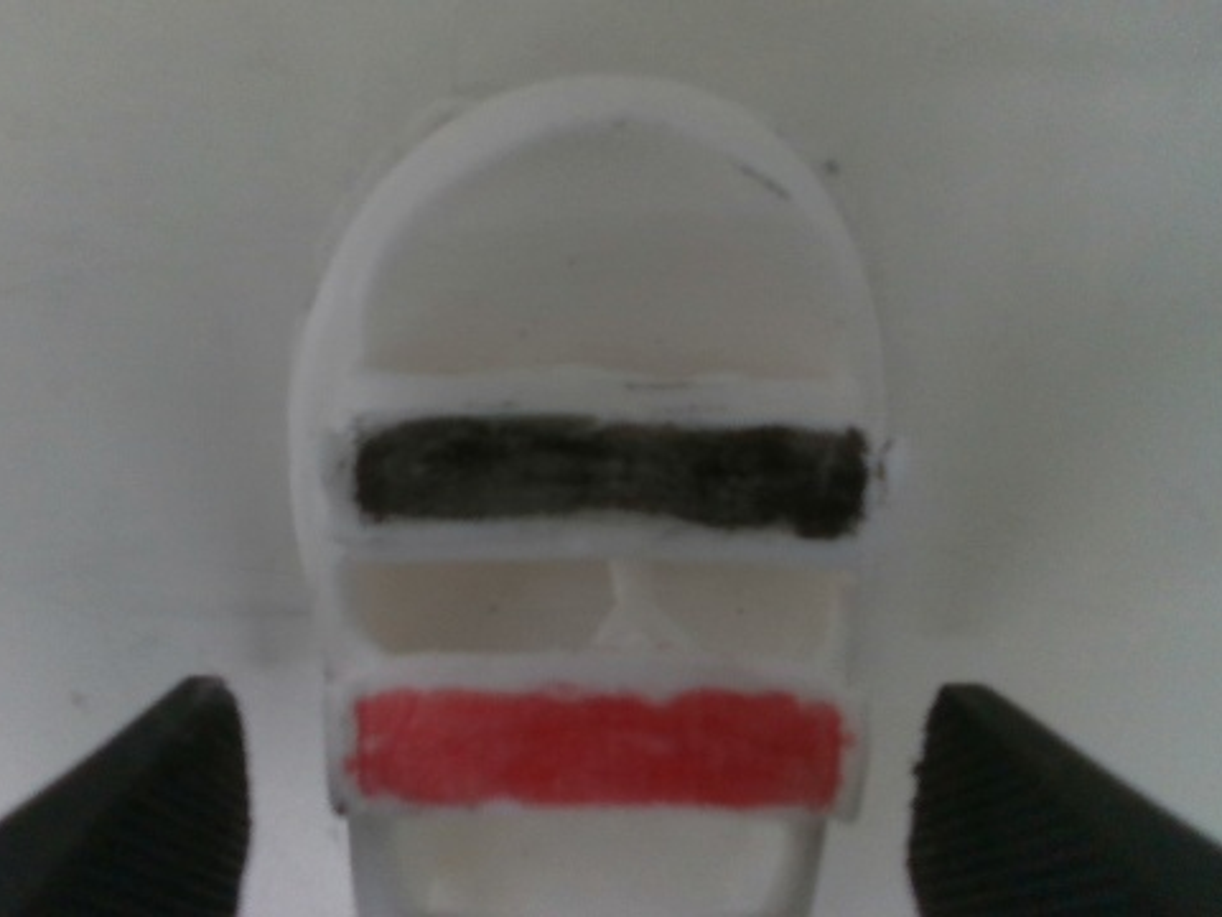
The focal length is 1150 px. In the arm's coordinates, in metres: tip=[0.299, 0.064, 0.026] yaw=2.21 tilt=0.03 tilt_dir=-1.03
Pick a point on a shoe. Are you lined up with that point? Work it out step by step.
Shoe: pixel (591, 561)
Where the gripper would land: (583, 763)
Error right in the image ≈ 0.001 m
Error up in the image ≈ 0.024 m
Image right, in the arm's axes = (cos(yaw), sin(yaw)) = (cos(2.21), sin(2.21)) = (-0.597, 0.803)
Image up, in the arm's axes = (-sin(yaw), cos(yaw)) = (-0.803, -0.597)
Move = error right × image right + error up × image up = 0.001 × (-0.597, 0.803) + 0.024 × (-0.803, -0.597) = (-0.020, -0.014) m
Goal = tip + move = (0.299, 0.064) + (-0.020, -0.014) = (0.279, 0.050) m
Length of the move = √((-0.020)² + (-0.014)²) = 0.024 m
Lined up (within 0.02 m)? 0.024 ≥ 0.02, so no
